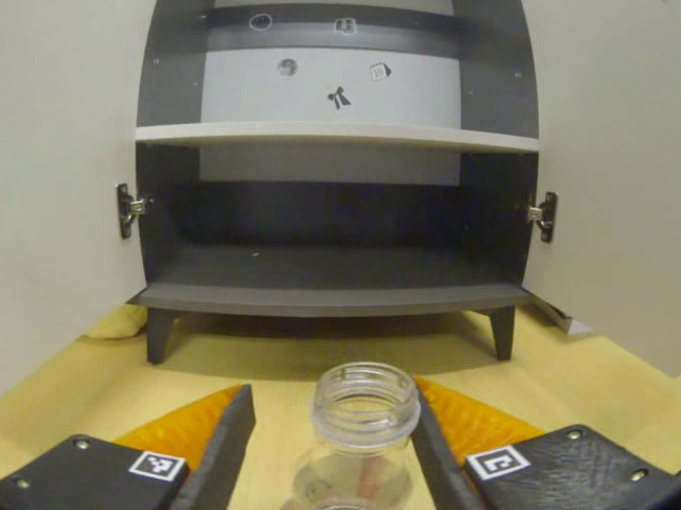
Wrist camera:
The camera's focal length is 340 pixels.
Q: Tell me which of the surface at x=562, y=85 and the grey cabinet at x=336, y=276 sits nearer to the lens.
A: surface at x=562, y=85
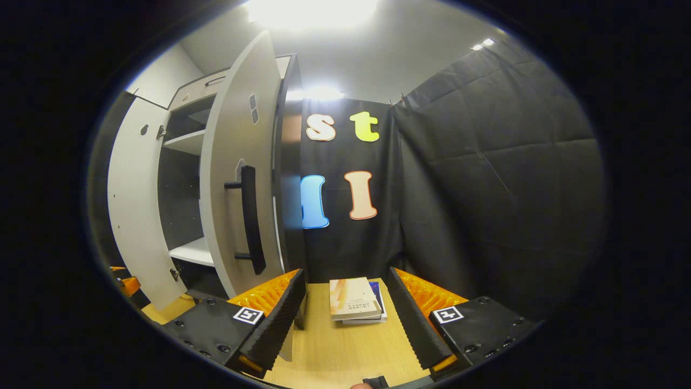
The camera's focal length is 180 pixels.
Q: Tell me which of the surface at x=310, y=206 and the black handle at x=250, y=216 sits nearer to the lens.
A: black handle at x=250, y=216
